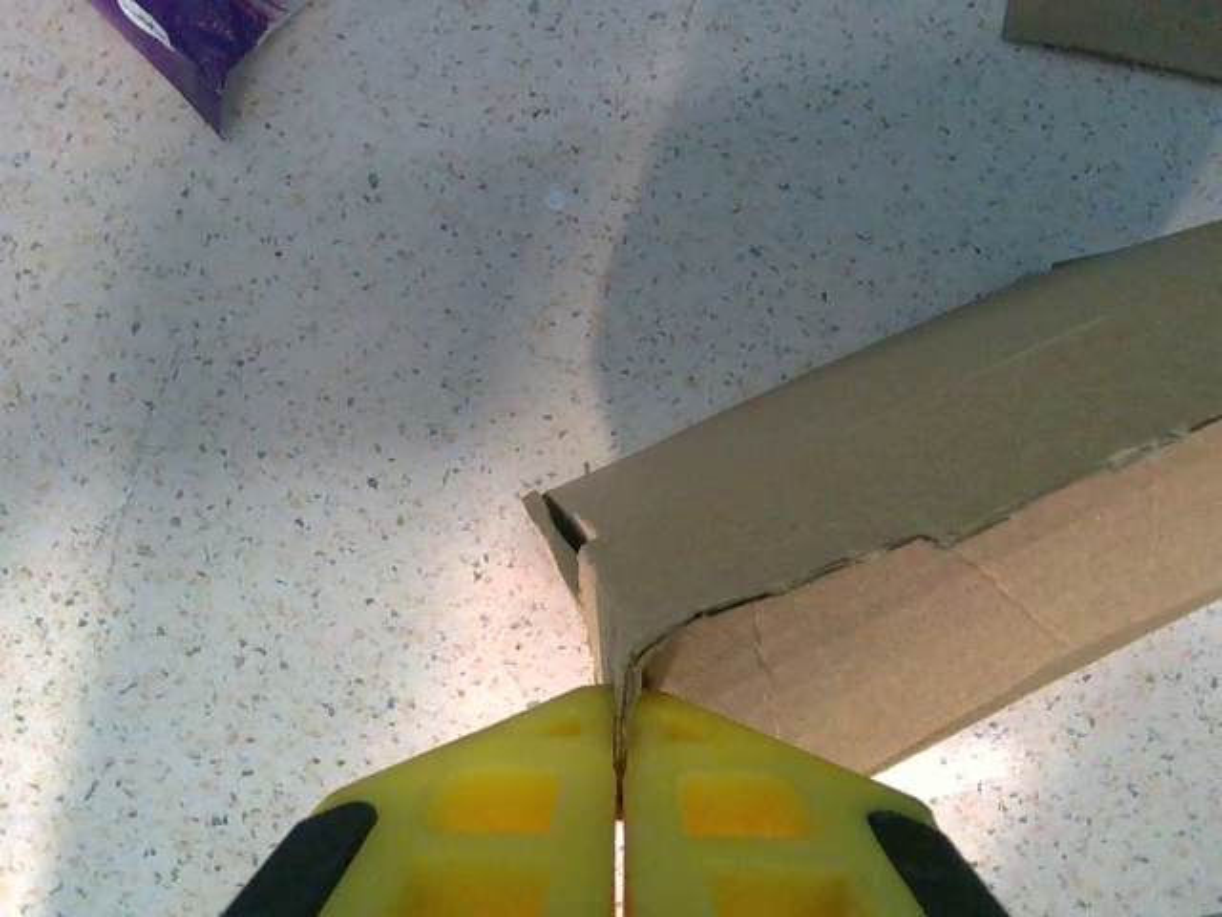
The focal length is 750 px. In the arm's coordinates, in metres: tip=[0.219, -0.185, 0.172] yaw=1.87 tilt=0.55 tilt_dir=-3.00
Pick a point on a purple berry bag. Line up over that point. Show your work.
Purple berry bag: pixel (193, 39)
Going straight down, the gripper lands at: (579, 589)
Error right in the picture ≈ -0.123 m
Error up in the picture ≈ 0.176 m
Picture right, in the arm's axes = (cos(yaw), sin(yaw)) = (cos(1.87), sin(1.87)) = (-0.295, 0.956)
Picture up, in the arm's axes = (-sin(yaw), cos(yaw)) = (-0.956, -0.295)
Move = error right * picture right + error up * picture up = -0.123 * (-0.295, 0.956) + 0.176 * (-0.956, -0.295) = (-0.132, -0.170) m
Target = tip + move = (0.219, -0.185) + (-0.132, -0.170) = (0.087, -0.355) m
Length of the move = sqrt((-0.132)^2 + (-0.170)^2) = 0.215 m
Lined up already (within 0.02 m)? 0.215 >= 0.02, so no
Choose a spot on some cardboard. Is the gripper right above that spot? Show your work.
Cardboard: pixel (1156, 33)
Going straight down, the gripper lands at: (579, 589)
Error right in the picture ≈ 0.211 m
Error up in the picture ≈ 0.201 m
Picture right, in the arm's axes = (cos(yaw), sin(yaw)) = (cos(1.87), sin(1.87)) = (-0.295, 0.956)
Picture up, in the arm's axes = (-sin(yaw), cos(yaw)) = (-0.956, -0.295)
Move = error right * picture right + error up * picture up = 0.211 * (-0.295, 0.956) + 0.201 * (-0.956, -0.295) = (-0.254, 0.142) m
Target = tip + move = (0.219, -0.185) + (-0.254, 0.142) = (-0.035, -0.043) m
Length of the move = sqrt((-0.254)^2 + 0.142^2) = 0.291 m
Lined up (within 0.02 m)? 0.291 >= 0.02, so no
